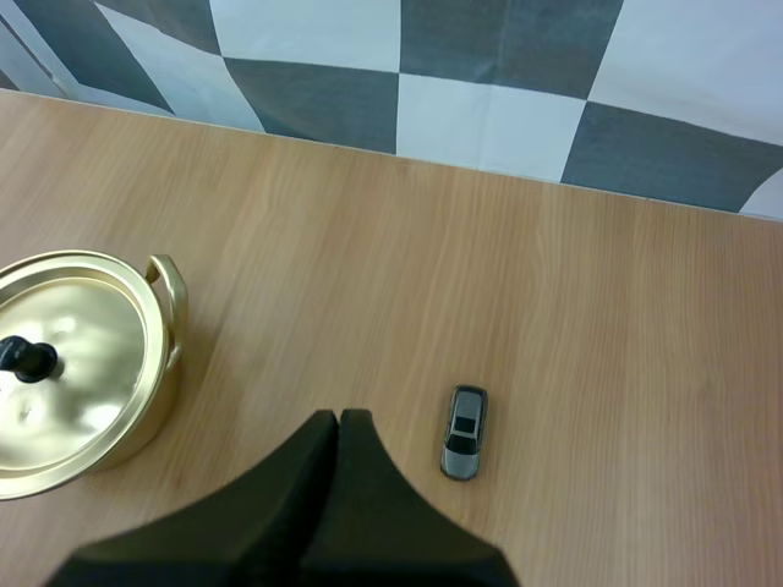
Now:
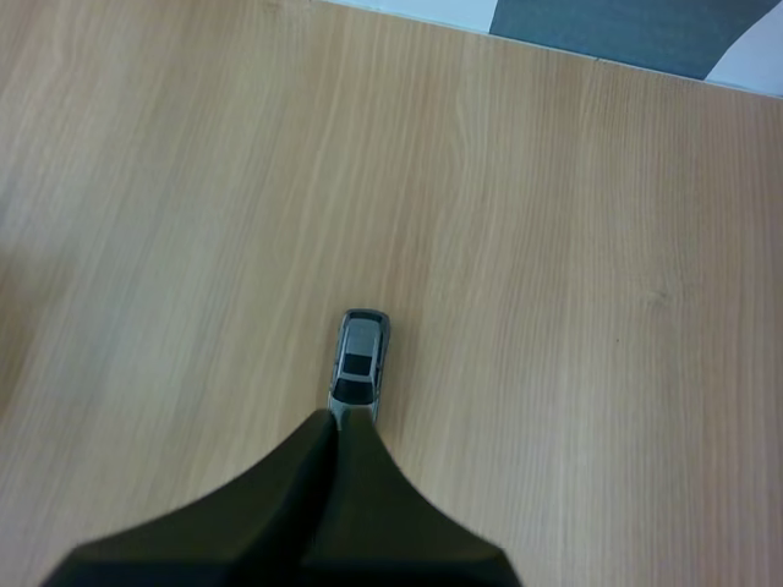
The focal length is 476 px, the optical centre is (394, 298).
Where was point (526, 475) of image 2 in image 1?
[594, 522]
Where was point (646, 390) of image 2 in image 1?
[695, 461]
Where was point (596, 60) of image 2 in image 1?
[646, 199]
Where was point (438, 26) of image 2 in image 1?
[522, 178]
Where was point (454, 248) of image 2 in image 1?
[535, 342]
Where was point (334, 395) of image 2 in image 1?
[448, 446]
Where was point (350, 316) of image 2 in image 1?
[459, 389]
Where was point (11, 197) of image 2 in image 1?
[233, 299]
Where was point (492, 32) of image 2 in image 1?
[563, 181]
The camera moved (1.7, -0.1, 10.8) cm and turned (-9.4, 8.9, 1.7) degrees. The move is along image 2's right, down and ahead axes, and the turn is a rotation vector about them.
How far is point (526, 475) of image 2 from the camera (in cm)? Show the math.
Match in image 1: (594, 522)
Lens distortion: small
With the camera's turn undone = (594, 522) rotated by (9.4, -8.9, -1.7) degrees = (508, 420)
Disparity in y = 420 - 475 = -55 px
Pixels from centre = 420 - 298 = 122 px
Depth = (focal length * move down - pixels from centre * move ahead) / disparity = (476 * (-0.1) - 122 * 10.8) / (-55) = (-47.6 - 1317.6) / (-55) = -1365.2 / (-55) = 24.8 cm
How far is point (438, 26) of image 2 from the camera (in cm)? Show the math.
Match in image 1: (522, 178)
Lens distortion: small
With the camera's turn undone = (522, 178) rotated by (9.4, -8.9, -1.7) degrees = (445, 93)
Disparity in y = 93 - 26 = 67 px
Pixels from centre = 93 - 298 = -205 px
Depth = (focal length * move down - pixels from centre * move ahead) / disparity = (476 * (-0.1) - (-205) * 10.8) / 67 = (-47.6 - (-2214)) / 67 = 2166.4 / 67 = 32.3 cm
